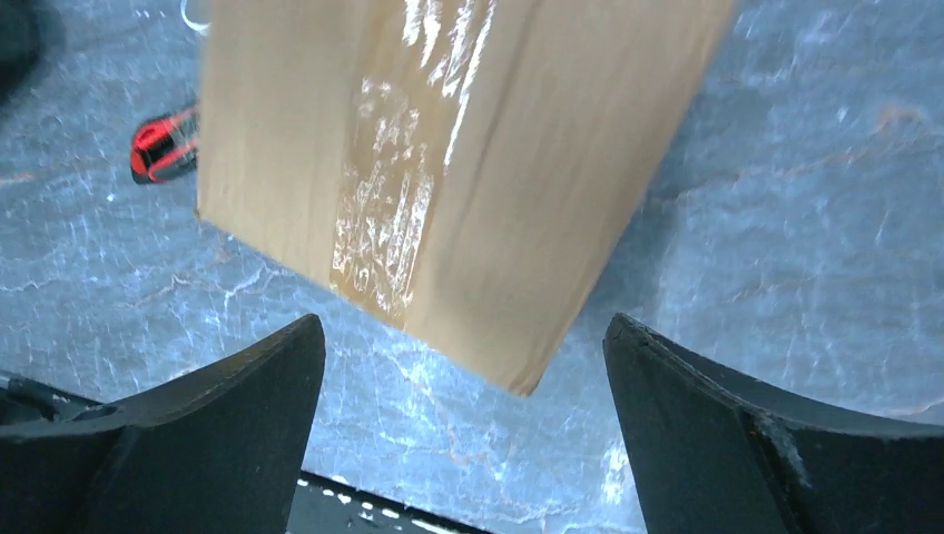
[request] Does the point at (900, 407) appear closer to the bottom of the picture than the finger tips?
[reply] yes
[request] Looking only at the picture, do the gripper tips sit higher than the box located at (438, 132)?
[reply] no
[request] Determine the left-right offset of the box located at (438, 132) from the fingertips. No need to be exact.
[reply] left: 1 centimetre
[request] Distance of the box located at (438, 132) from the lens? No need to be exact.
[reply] 18 centimetres
